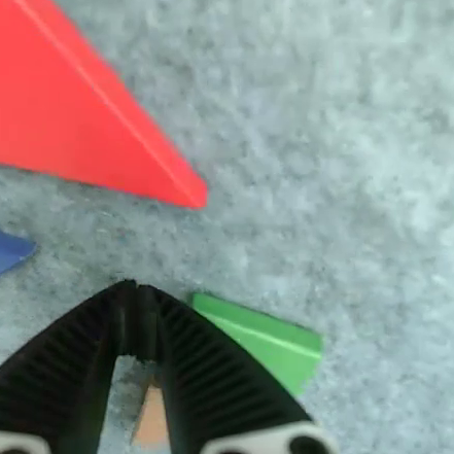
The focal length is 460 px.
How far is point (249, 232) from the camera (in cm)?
11.2
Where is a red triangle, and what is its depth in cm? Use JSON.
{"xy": [3, 83], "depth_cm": 9.2}
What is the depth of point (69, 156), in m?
0.10
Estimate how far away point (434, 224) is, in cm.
10.1
